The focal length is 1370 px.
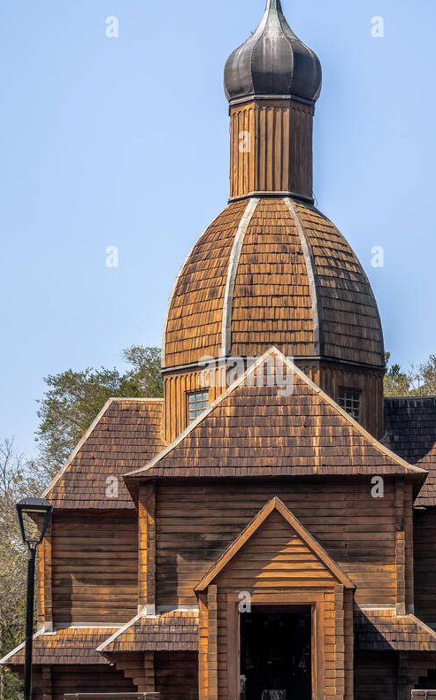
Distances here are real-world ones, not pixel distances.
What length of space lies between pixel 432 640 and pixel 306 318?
10.4 metres

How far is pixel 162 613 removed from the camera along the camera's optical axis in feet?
107

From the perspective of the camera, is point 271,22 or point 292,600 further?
point 271,22

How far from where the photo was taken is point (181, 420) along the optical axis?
39383 millimetres

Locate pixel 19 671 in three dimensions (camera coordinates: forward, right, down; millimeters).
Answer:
(37433, -5463, 8844)

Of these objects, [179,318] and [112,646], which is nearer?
[112,646]

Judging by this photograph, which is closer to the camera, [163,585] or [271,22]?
[163,585]

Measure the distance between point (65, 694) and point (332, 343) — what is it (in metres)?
12.1

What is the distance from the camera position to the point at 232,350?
38.3 m

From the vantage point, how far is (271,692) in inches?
1309

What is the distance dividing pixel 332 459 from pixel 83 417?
33320 millimetres

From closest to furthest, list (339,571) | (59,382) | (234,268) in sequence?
(339,571) → (234,268) → (59,382)

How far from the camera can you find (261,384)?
34607 mm

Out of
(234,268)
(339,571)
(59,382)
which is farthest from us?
(59,382)

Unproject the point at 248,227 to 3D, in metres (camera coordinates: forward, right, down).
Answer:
(40.14, 0.88, -3.56)

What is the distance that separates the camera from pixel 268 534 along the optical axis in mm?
30712

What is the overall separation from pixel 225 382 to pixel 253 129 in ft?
28.7

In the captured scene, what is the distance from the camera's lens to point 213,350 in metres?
38.7

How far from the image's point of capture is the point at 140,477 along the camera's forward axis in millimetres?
32625

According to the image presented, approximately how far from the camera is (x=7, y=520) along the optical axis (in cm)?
6338

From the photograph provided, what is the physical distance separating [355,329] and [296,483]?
7813mm

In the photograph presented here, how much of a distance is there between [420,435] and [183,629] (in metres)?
10.7

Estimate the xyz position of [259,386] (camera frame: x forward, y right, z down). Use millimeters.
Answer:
(34574, 1052, 918)
